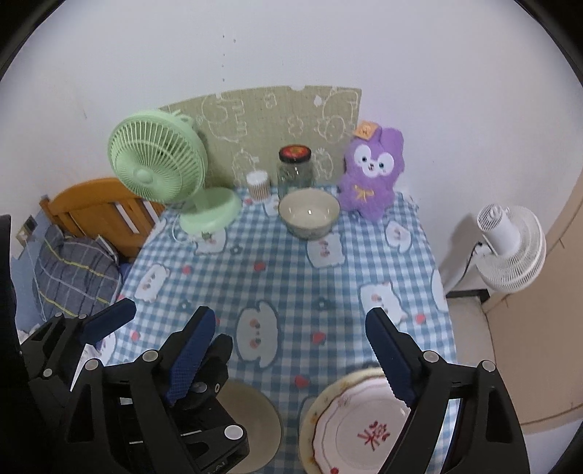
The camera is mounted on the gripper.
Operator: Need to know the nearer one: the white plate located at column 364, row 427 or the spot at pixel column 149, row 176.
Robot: white plate located at column 364, row 427
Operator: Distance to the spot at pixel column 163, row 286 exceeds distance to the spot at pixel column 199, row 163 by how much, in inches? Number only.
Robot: 3.2
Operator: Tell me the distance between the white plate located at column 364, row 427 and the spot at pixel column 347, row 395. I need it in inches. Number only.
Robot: 2.5
